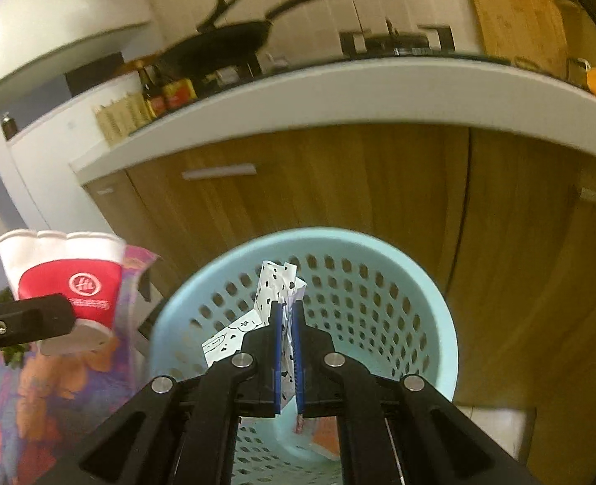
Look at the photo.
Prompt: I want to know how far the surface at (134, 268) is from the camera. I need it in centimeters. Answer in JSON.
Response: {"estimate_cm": 25.3}

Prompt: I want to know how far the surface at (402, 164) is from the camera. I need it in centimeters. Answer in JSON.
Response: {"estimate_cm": 22.2}

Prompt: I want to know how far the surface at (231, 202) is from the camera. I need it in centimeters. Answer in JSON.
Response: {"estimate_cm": 36.8}

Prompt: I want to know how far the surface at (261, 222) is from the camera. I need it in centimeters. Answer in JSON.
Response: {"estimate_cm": 37.0}

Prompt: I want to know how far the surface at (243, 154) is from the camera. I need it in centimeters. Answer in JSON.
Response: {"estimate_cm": 29.5}

